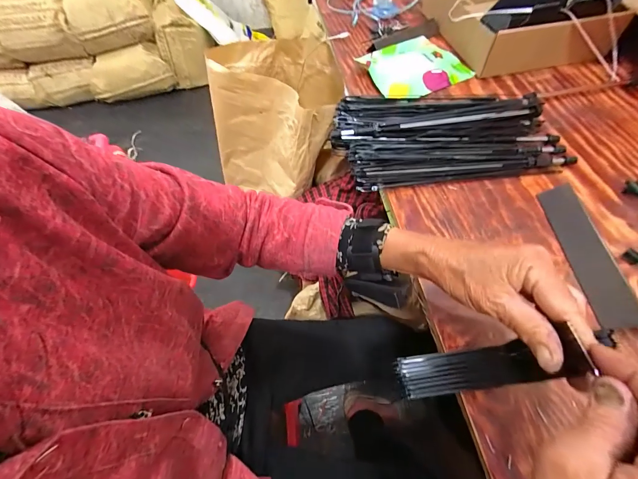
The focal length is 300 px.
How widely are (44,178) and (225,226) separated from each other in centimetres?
14.1

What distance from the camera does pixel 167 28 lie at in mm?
1963

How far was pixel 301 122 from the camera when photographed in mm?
696

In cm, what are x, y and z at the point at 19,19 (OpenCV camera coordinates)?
(-186.3, -136.6, 187.3)

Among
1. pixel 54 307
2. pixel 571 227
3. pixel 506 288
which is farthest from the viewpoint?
pixel 571 227

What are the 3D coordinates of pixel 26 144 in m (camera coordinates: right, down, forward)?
(-0.167, -0.054, 0.172)

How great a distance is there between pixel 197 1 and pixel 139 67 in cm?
59.4

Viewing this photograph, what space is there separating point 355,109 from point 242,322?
421 mm

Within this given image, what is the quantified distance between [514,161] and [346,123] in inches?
10.49

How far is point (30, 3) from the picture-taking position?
73.87 inches

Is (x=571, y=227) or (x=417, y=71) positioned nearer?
(x=571, y=227)

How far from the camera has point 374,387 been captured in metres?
1.01

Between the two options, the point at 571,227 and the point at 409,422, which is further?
the point at 409,422

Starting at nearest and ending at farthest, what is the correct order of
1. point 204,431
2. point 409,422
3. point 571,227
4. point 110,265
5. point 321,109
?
point 110,265, point 204,431, point 571,227, point 321,109, point 409,422

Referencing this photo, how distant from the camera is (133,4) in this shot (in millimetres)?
1818

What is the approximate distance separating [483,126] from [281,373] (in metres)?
0.52

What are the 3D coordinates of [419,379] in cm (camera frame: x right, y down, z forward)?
(10.6, 14.8, 31.8)

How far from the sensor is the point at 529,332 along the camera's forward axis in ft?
0.73

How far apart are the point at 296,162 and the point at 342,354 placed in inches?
19.37

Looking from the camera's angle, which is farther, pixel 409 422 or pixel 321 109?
pixel 409 422

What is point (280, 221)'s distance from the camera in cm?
32.4

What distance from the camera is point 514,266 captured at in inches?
9.15

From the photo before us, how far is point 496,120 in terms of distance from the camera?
0.48m
